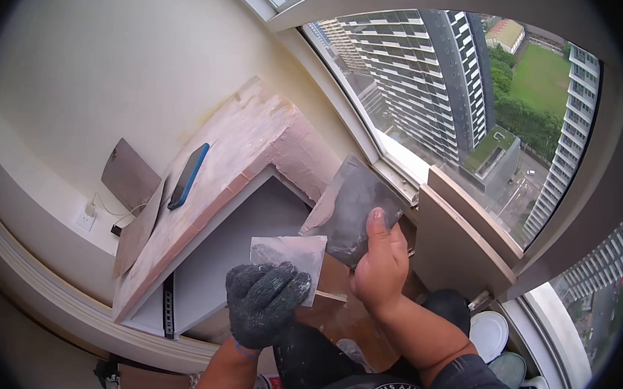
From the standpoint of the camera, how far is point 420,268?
0.740m

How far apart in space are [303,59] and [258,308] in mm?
686

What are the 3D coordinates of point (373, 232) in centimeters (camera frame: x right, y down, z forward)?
(6.5, 4.0, 22.8)

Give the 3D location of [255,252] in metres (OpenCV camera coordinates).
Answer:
(-0.083, 0.085, 0.315)

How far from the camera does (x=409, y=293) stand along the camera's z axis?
793mm

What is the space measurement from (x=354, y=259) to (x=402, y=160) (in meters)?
1.406

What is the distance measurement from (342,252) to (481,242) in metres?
0.321

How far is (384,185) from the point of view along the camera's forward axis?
0.236 meters

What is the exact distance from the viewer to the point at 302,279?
25.0cm

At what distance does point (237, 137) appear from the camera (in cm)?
38.9

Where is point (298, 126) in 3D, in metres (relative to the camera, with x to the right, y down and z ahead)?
(-0.018, -0.098, 0.312)

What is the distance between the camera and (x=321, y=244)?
272 millimetres

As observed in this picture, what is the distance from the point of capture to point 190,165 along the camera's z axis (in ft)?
1.514

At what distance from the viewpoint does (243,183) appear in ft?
1.031

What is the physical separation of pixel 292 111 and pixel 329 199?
5.65 inches

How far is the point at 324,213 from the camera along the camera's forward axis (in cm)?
27.0
